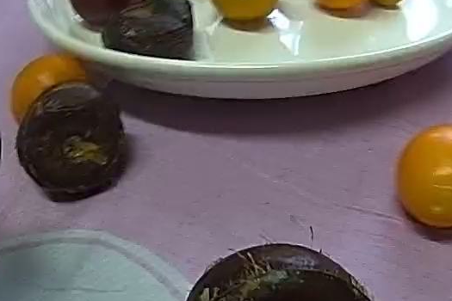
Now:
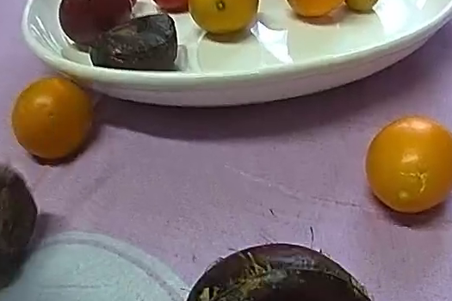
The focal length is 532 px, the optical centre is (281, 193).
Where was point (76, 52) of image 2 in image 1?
[85, 31]
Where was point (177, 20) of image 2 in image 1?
[194, 3]
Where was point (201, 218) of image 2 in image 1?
[217, 220]
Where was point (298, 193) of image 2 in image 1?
[321, 198]
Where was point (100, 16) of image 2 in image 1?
out of view
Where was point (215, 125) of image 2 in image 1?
[233, 118]
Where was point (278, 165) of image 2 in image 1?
[300, 167]
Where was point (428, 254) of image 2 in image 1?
out of view
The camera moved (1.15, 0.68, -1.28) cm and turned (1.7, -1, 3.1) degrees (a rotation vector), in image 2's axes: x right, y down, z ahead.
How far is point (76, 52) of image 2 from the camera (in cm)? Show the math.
Same point in image 1: (85, 31)
Lens distortion: too large to triangulate
Depth ≈ 27.2 cm
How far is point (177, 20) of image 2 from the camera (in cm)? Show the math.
Same point in image 1: (194, 3)
Lens distortion: too large to triangulate
Depth ≈ 30.1 cm
